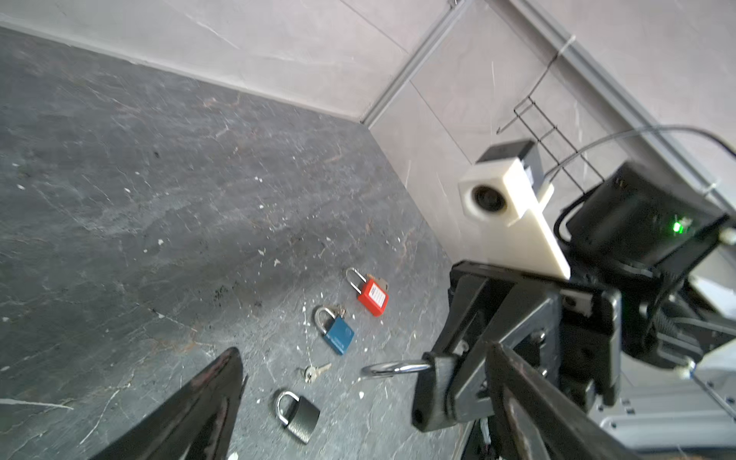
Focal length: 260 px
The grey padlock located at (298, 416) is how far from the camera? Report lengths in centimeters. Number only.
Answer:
27.1
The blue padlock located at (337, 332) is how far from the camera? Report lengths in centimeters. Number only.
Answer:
35.3
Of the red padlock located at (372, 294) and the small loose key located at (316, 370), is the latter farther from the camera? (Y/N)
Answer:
N
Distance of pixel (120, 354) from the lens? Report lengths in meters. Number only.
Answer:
0.221
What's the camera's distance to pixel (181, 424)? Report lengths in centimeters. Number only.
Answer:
6.3
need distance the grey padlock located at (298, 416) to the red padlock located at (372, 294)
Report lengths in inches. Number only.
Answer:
7.5
